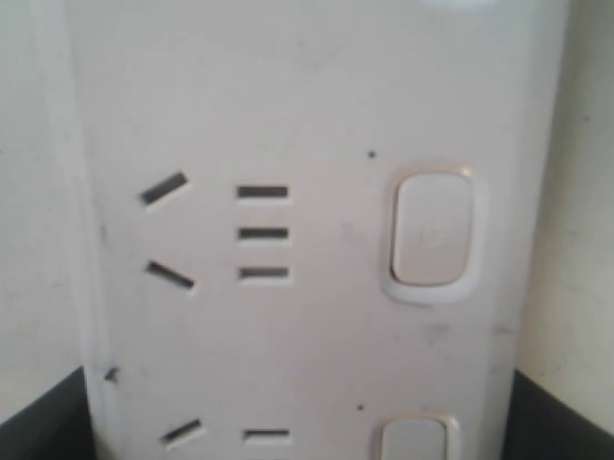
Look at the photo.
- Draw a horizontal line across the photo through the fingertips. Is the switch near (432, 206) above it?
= yes
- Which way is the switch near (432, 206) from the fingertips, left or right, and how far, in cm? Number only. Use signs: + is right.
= 1.4
